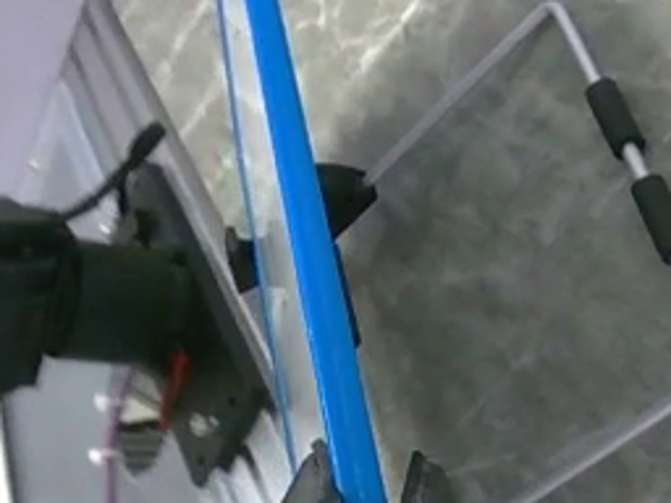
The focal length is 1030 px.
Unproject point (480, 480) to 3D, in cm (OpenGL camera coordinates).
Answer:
(5.0, -7.9, -34.7)

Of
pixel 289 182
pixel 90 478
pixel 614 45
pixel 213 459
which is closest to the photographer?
pixel 289 182

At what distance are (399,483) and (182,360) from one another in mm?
174

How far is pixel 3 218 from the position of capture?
0.473 metres

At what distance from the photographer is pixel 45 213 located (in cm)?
49.4

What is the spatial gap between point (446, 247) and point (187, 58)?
10.88 inches

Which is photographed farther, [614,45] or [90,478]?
[90,478]

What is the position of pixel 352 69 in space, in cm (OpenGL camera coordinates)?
(0.8, 7.8, -45.6)

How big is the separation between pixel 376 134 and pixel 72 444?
347 mm

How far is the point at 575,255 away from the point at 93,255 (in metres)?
0.265

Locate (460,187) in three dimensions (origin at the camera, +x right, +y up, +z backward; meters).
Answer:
(0.046, 0.023, -0.381)

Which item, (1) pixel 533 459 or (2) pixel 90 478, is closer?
(1) pixel 533 459

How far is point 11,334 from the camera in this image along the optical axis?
0.473 m

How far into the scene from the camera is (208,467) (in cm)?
49.1

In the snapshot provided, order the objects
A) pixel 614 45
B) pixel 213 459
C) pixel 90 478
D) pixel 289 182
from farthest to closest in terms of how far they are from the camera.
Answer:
pixel 90 478 > pixel 213 459 > pixel 614 45 > pixel 289 182

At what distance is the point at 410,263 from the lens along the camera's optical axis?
1.313ft

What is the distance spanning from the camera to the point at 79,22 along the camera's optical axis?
0.760 m

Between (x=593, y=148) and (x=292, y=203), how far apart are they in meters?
0.213

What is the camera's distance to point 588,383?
0.314m

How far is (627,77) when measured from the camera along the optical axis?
0.320 m

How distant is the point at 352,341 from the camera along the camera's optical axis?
12.8cm

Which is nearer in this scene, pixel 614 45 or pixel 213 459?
pixel 614 45

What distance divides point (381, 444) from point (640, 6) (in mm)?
186
